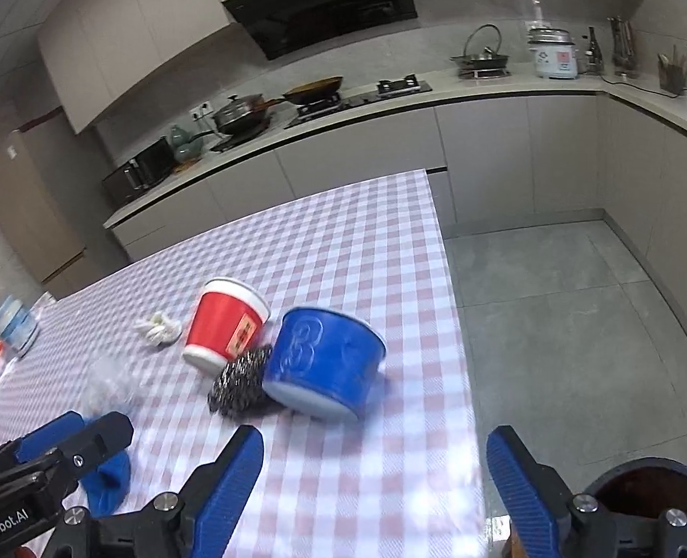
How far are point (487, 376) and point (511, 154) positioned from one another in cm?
105.9

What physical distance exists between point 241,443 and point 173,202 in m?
2.050

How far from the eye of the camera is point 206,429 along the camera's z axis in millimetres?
271

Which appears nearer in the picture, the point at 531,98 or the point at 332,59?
the point at 531,98

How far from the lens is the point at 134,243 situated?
6.710 feet

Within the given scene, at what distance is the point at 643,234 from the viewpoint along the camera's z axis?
3.765 ft

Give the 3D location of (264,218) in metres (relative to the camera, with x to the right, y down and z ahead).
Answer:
(-0.136, -0.107, 0.589)

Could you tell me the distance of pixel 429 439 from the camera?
202 millimetres

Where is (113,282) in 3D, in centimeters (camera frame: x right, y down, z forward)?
(-54.0, -1.5, 69.8)

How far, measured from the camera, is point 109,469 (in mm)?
237

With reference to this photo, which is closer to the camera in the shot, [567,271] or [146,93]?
[567,271]

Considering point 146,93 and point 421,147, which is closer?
point 421,147

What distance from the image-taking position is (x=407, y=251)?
1.222 feet

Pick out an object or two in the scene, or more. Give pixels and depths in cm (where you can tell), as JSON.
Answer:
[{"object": "tub", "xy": [16, 326]}, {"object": "blue bowl", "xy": [324, 366], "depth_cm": 20.0}, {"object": "dark round bin", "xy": [655, 488], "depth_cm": 24.9}]

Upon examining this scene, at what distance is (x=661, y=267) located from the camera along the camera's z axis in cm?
104.5

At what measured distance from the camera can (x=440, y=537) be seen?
0.490ft

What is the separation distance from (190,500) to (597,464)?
115.4cm

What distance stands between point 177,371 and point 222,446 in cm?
13.5
